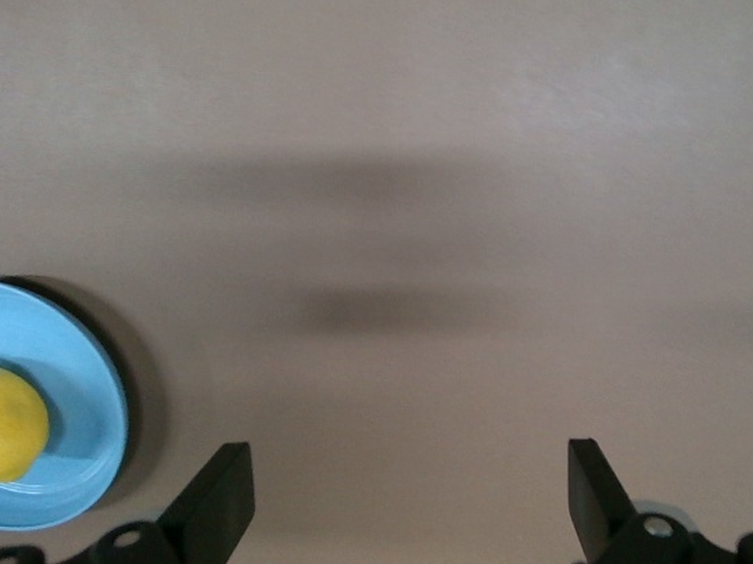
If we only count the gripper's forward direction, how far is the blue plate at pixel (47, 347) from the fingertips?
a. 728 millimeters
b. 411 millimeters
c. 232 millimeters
c.
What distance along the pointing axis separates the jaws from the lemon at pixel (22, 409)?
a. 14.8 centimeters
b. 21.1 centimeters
b.
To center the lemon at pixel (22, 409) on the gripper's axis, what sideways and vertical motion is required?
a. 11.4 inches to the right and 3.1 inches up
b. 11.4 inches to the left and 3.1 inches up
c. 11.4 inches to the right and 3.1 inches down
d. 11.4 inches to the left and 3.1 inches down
d.
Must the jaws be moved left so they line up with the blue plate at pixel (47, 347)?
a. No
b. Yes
b.
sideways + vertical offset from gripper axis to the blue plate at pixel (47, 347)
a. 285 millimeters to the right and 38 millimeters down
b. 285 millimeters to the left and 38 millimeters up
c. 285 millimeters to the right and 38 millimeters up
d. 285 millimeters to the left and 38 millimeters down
d.
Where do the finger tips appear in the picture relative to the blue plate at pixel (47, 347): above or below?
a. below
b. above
a.
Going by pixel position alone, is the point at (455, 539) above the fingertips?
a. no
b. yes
a.
